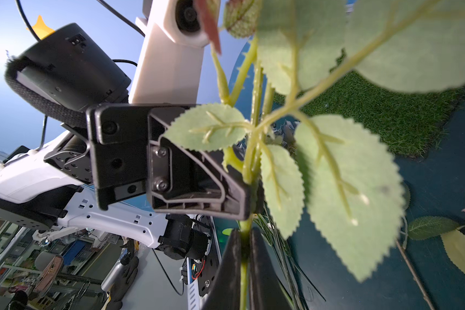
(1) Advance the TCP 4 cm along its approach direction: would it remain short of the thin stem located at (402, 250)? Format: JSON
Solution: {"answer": true}
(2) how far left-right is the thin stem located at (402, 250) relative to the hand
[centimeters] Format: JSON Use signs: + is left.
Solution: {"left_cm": -22.3}
